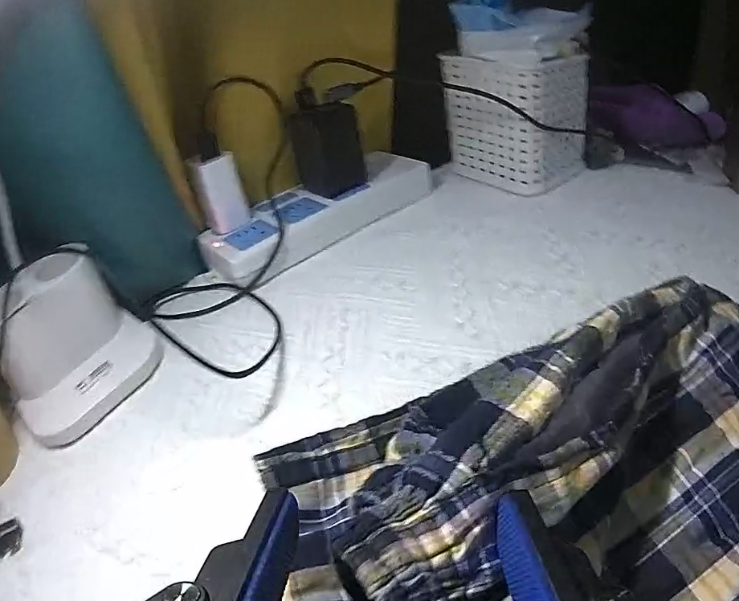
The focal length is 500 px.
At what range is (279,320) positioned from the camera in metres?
0.305

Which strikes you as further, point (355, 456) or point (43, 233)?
point (43, 233)

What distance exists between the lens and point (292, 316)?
30.9 cm

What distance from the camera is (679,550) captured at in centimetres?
12.1

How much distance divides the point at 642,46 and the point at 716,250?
1.337 feet

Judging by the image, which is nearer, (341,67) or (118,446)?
(118,446)

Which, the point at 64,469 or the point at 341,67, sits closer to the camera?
the point at 64,469

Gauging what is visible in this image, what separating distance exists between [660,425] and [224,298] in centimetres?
28.2

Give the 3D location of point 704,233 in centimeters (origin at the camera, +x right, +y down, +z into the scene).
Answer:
(26.2, -6.3, 32.3)

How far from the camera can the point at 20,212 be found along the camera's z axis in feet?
0.811

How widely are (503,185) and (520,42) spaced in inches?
4.99

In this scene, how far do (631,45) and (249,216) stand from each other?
1.776 feet

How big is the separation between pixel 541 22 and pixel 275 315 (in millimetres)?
289

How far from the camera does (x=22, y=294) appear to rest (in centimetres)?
25.3

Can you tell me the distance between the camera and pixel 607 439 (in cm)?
12.7

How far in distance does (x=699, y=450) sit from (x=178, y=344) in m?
0.292

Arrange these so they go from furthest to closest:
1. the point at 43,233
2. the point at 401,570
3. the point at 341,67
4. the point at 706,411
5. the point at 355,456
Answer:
1. the point at 341,67
2. the point at 43,233
3. the point at 355,456
4. the point at 706,411
5. the point at 401,570

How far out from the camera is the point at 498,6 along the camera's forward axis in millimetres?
315

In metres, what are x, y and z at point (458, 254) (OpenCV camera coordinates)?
(0.061, -0.033, 0.338)

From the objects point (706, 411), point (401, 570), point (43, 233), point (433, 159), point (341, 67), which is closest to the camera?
point (401, 570)

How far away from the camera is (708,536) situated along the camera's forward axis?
12.0 cm

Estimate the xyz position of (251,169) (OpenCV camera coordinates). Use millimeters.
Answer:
(-92, -104, 369)

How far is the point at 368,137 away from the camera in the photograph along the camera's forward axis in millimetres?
424
